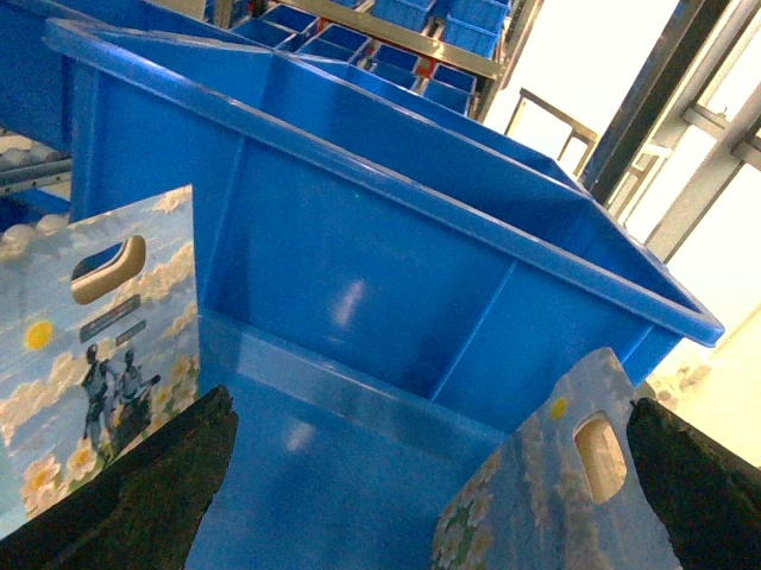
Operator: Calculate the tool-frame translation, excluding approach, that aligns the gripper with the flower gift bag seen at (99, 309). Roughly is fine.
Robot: Left: 13 centimeters, then down: 3 centimeters
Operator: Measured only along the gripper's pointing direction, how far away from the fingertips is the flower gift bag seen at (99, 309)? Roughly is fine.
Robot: 9 centimeters
